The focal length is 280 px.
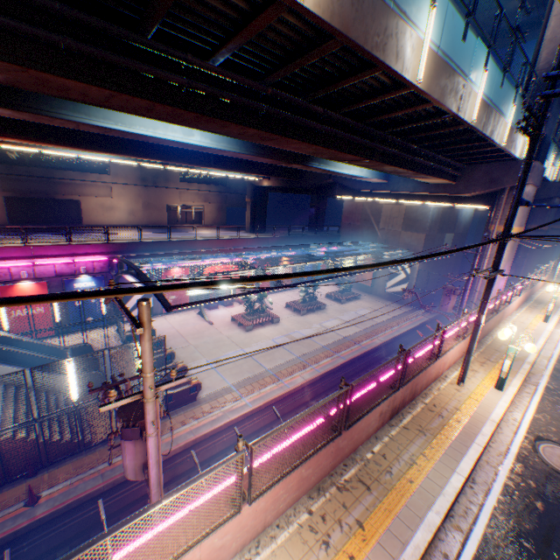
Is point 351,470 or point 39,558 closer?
point 351,470

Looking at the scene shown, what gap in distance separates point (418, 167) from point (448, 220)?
23.6 m

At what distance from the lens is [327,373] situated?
2066cm

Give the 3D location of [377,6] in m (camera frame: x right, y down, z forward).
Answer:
(2.30, -6.45, 6.61)

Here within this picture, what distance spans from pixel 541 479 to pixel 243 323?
68.8ft

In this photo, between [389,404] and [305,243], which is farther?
[305,243]

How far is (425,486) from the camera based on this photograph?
241 inches

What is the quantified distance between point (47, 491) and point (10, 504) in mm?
1106

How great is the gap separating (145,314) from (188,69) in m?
6.76

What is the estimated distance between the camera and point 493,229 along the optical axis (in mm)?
19656

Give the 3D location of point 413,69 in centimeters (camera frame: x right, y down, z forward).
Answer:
(389, -613, 816)

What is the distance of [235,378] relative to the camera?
18.7 m

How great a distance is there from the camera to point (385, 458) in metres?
6.70

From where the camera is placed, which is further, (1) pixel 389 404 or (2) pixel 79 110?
(2) pixel 79 110

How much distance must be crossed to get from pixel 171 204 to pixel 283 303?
1028 inches

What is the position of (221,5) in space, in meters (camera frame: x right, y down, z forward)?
(-1.23, -5.79, 5.91)

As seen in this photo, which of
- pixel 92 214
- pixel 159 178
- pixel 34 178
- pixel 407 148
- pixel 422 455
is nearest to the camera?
pixel 422 455

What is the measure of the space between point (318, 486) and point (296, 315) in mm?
23735

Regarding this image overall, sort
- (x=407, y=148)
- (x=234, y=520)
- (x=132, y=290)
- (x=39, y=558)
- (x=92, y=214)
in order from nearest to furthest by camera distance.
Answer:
(x=132, y=290) → (x=234, y=520) → (x=39, y=558) → (x=407, y=148) → (x=92, y=214)

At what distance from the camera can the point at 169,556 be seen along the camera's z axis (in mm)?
3660

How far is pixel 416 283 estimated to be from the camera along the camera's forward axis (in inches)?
1366

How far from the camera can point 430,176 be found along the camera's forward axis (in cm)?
1803

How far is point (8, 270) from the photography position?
19.0m
